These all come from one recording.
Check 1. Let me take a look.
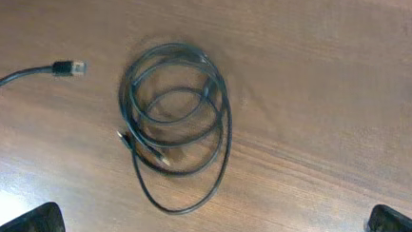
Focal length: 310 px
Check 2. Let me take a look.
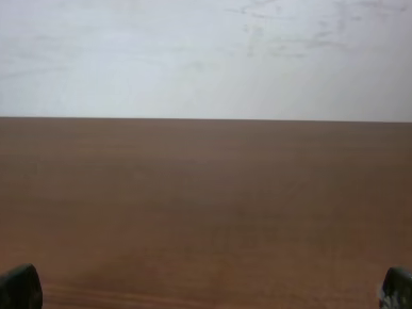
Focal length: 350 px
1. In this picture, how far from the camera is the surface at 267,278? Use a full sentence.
The surface at 267,278 appears at a camera distance of 310 millimeters.
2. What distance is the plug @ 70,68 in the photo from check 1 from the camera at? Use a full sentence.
The distance between the lens and the plug @ 70,68 in the photo from check 1 is 467 millimeters.
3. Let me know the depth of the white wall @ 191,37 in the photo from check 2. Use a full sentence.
Looking through the camera, the white wall @ 191,37 in the photo from check 2 is about 571 millimeters away.
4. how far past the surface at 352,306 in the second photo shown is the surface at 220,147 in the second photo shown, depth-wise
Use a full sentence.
Along the optical axis, the surface at 220,147 in the second photo shown is offset behind the surface at 352,306 in the second photo shown by 258 millimeters.
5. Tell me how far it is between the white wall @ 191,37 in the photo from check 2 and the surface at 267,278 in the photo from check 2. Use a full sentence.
As the crow flies, the white wall @ 191,37 in the photo from check 2 to the surface at 267,278 in the photo from check 2 is 408 millimeters.
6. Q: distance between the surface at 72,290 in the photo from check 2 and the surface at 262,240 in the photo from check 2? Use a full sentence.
A string stretched from the surface at 72,290 in the photo from check 2 to the surface at 262,240 in the photo from check 2 would measure 187 millimeters.
